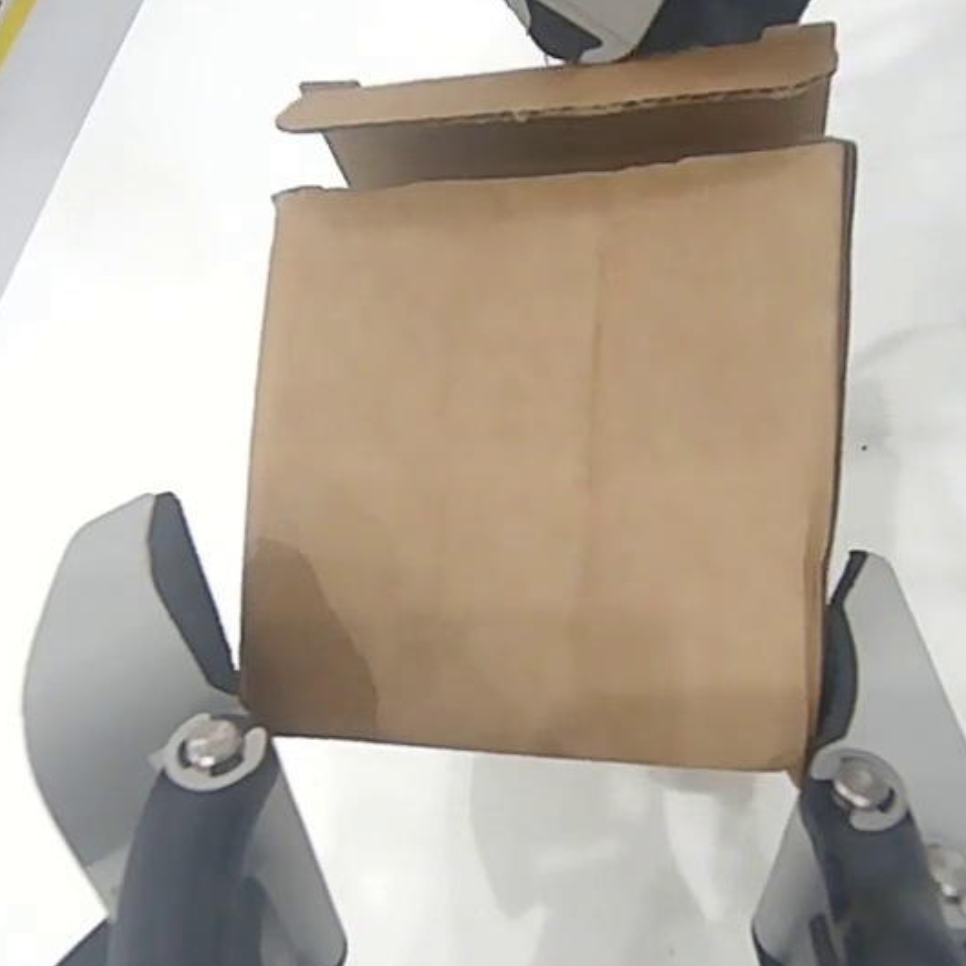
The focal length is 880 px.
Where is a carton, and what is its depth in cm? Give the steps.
Pixel: (546, 448)
Edge pixels: (524, 753), (572, 68)
Apparent span = sqrt((572 - 524)**2 + (753 - 68)**2) = 687 px
Physical span ~ 9.0 cm
Depth = focal length * physical span / apparent span = 880 * 9.0 / 687 = 11.5 cm
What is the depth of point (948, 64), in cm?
23.5
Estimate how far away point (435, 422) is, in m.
0.119
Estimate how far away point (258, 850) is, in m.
0.086
